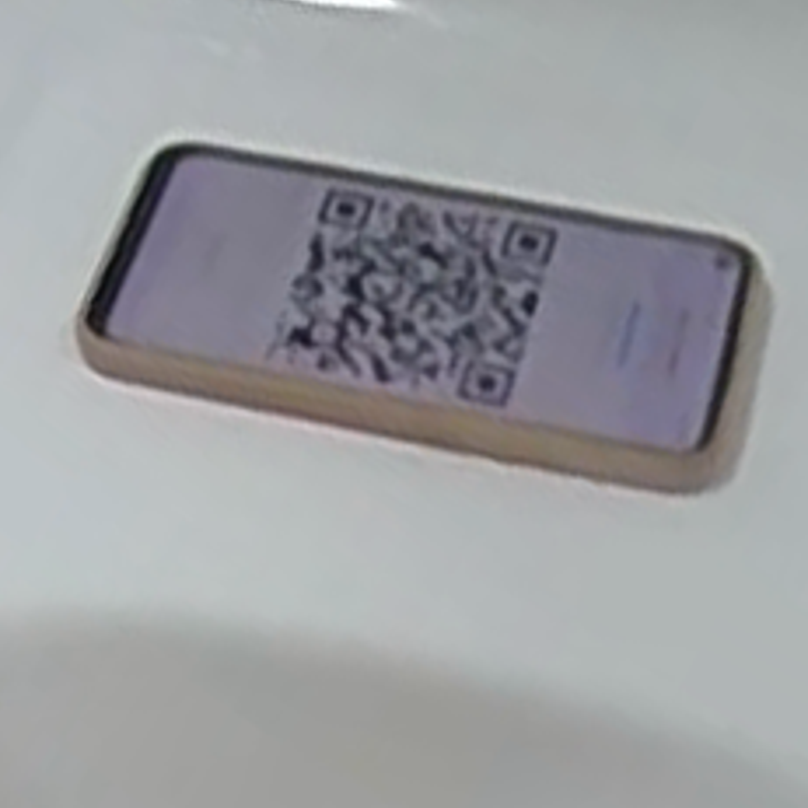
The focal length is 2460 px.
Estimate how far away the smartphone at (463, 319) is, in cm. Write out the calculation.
Opposite edges: (107, 253), (759, 376)
True size across the view: about 16.0 cm
Size in pixels = sqrt((759 - 107)^2 + (376 - 253)^2) = 664 px
Distance = focal length * true size / size in pixels = 2460 * 16.0 / 664 = 59.3 cm
